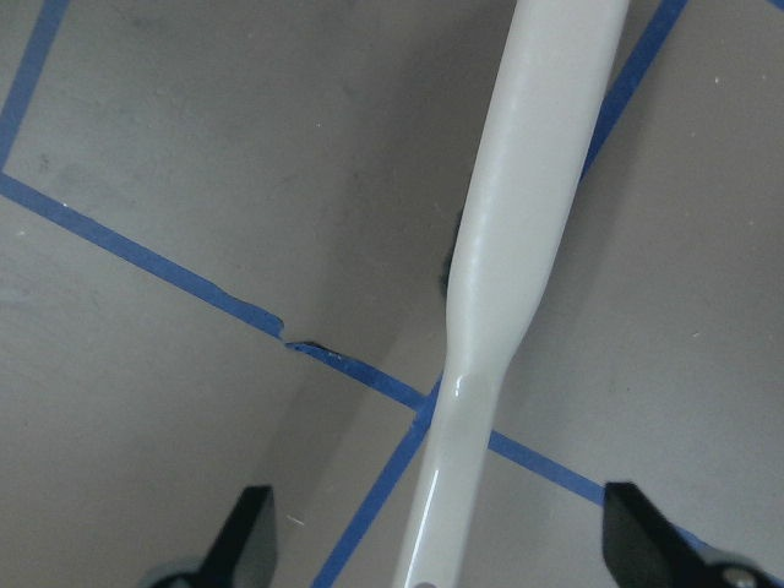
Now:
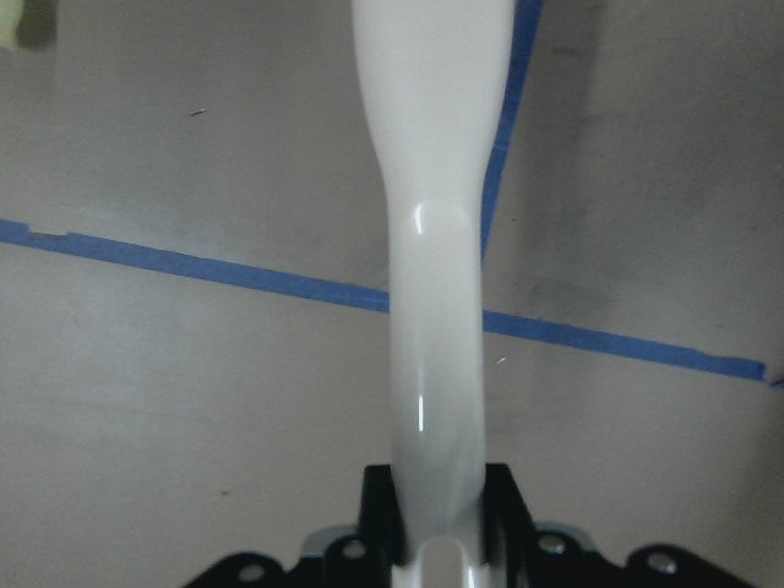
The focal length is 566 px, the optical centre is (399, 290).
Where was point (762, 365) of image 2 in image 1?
[283, 324]
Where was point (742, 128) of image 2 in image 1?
[288, 75]
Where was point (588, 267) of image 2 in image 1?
[121, 168]
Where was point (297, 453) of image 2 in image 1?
out of view
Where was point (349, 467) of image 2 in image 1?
out of view
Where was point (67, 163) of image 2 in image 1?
out of view
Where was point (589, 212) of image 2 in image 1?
[128, 113]
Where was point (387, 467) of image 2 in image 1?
on the gripper
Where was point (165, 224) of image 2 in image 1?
out of view
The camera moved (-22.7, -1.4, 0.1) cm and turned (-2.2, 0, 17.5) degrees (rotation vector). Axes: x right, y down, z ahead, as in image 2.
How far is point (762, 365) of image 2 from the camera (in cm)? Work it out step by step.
Match in image 1: (283, 324)
Lens distortion: small
With the camera's turn undone = (283, 324) rotated by (2.2, 0, -17.5) degrees = (296, 336)
Parallax in x = 296 − 762 = -466 px
Pixels from centre = 296 − 399 = -103 px
Depth = (focal length × move right − pixels from centre × move ahead) ÷ parallax = (566 × (-22.7) − (-103) × 0.1) ÷ (-466) = (-12848.2 − (-10.3)) ÷ (-466) = -12837.9 ÷ (-466) = 27.5 cm
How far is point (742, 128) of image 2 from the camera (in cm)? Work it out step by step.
Match in image 1: (288, 75)
Lens distortion: small
With the camera's turn undone = (288, 75) rotated by (2.2, 0, -17.5) degrees = (223, 94)
Parallax in x = 223 − 742 = -519 px
Pixels from centre = 223 − 399 = -176 px
Depth = (focal length × move right − pixels from centre × move ahead) ÷ parallax = (566 × (-22.7) − (-176) × 0.1) ÷ (-519) = (-12848.2 − (-17.6)) ÷ (-519) = -12830.6 ÷ (-519) = 24.7 cm
